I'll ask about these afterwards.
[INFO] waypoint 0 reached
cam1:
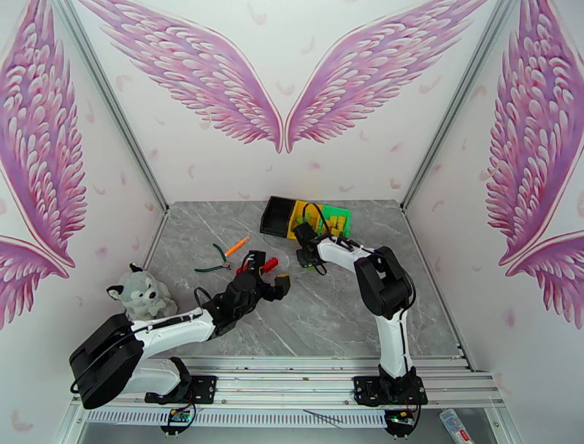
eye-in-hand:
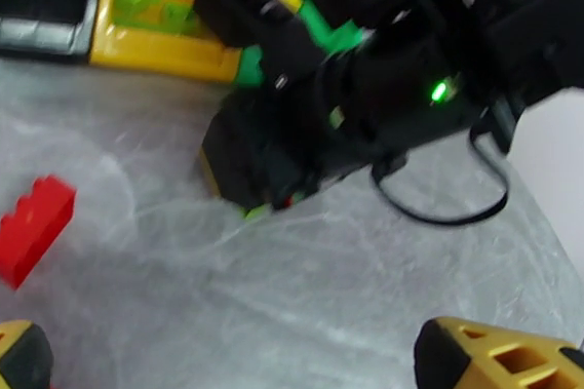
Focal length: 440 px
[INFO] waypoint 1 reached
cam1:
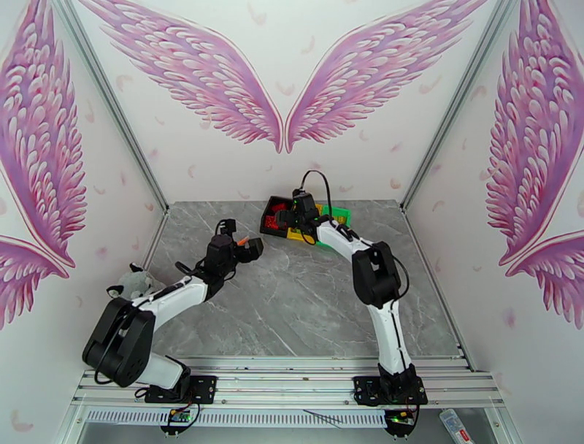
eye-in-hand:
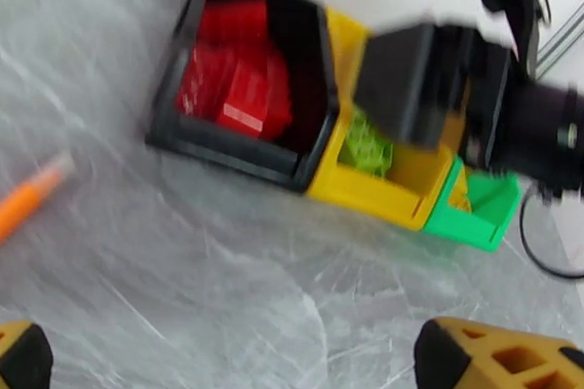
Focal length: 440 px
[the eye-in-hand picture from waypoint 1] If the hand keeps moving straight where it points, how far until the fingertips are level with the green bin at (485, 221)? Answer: 22.7 centimeters
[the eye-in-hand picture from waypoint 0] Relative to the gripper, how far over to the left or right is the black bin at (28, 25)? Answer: Left by 15.6 centimeters
